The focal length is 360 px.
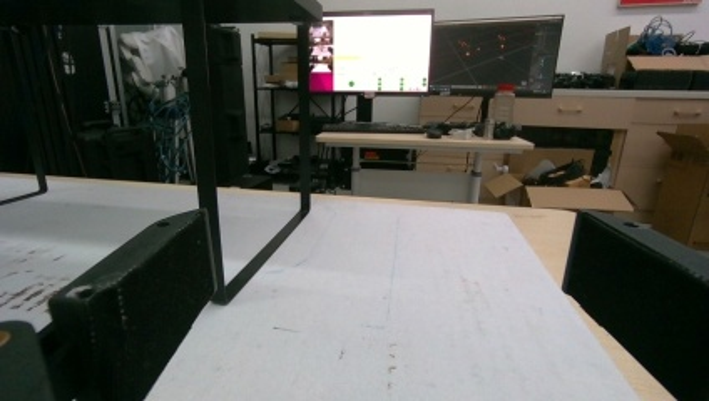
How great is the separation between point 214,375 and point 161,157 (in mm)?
2336

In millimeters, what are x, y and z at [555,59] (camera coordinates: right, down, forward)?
(806, -560, 1442)

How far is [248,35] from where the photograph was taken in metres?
3.13

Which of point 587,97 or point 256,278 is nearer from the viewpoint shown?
point 256,278

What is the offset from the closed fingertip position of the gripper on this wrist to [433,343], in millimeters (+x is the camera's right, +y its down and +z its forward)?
(36, 75, 93)

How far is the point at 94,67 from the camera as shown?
2.10m

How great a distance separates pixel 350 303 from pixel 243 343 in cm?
7.3

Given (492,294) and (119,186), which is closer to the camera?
(492,294)

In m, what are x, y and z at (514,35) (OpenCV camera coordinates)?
(0.660, -0.675, 1.490)

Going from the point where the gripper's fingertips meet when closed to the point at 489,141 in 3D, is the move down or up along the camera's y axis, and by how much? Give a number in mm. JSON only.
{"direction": "up", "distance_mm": 221}

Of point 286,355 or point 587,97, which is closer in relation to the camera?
point 286,355

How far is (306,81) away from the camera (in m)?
0.38

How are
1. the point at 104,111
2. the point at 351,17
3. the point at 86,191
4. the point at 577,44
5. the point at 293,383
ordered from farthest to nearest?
the point at 577,44, the point at 104,111, the point at 351,17, the point at 86,191, the point at 293,383

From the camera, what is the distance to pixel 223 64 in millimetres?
2331

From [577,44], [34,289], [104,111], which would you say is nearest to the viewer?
[34,289]

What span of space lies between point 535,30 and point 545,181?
3.438 feet

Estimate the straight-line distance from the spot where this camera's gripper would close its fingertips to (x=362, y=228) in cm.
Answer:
26.4

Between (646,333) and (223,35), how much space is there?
2.62 metres

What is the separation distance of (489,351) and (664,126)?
263.8 centimetres

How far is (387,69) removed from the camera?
5.276 ft

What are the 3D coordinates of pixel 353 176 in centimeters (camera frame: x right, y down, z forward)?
(-0.3, -11.2, 177.9)

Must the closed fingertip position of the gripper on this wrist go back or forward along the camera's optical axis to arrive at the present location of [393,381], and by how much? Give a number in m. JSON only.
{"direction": "forward", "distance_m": 0.065}

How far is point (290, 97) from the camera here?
333.2 cm

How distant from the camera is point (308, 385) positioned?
0.17 m

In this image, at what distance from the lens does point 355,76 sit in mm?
1643

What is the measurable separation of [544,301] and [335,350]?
14.9 centimetres

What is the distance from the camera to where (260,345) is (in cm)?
20.1
